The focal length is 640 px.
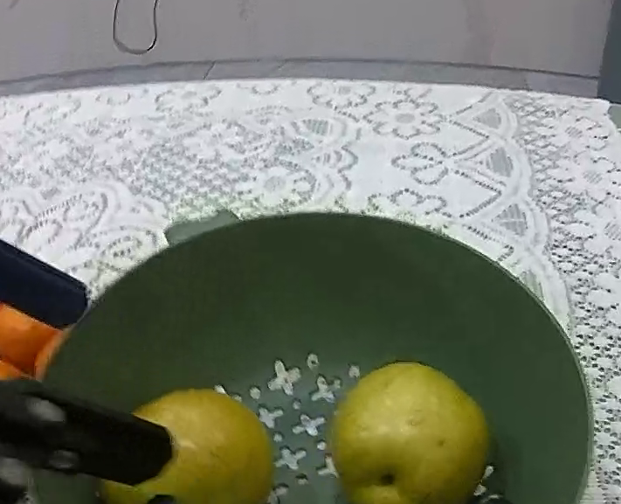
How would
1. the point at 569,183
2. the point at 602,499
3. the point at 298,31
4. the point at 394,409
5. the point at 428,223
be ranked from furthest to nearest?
1. the point at 298,31
2. the point at 569,183
3. the point at 428,223
4. the point at 602,499
5. the point at 394,409

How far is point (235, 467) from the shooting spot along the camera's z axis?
8.87 inches

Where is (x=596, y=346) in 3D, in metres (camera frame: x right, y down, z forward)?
(0.155, 0.047, 0.328)

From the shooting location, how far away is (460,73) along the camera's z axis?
157.0 cm

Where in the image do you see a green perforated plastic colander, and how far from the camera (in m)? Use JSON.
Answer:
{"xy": [431, 290], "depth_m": 0.283}

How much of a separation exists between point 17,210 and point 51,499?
328 mm

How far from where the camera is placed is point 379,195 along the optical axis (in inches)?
17.54

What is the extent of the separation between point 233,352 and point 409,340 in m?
0.084

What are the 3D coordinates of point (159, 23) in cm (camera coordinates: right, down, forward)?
(-39.3, -61.0, 162.3)

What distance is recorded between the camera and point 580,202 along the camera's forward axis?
0.434 metres

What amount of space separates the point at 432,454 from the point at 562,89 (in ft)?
4.866

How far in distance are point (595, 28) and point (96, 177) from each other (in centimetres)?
139.0

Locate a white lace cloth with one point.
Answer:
(361, 150)

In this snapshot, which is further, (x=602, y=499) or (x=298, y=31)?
(x=298, y=31)

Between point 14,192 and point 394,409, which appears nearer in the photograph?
point 394,409

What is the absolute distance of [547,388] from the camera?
230 mm

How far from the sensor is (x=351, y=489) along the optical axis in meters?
0.231

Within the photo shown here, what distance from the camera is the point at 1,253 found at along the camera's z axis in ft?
0.615

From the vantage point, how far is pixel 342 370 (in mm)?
318
